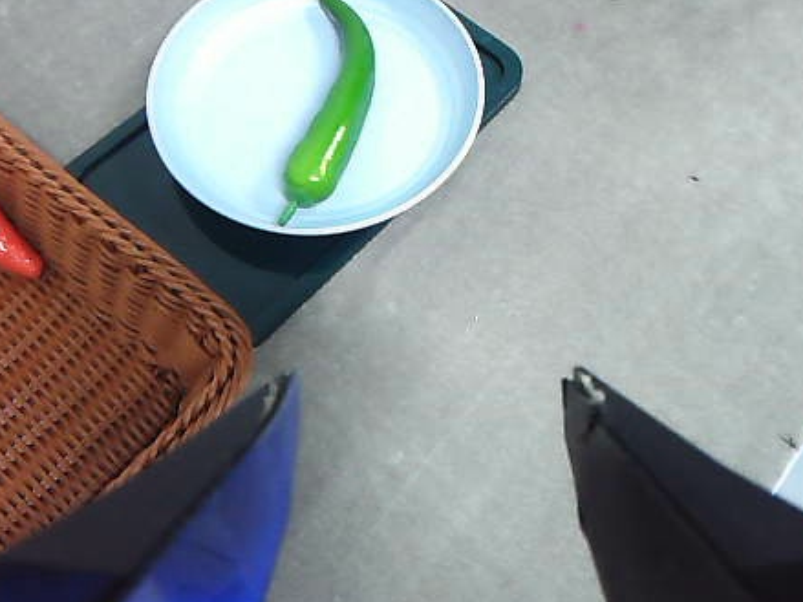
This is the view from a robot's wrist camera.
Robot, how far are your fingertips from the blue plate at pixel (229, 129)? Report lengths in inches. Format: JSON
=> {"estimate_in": 15.8}
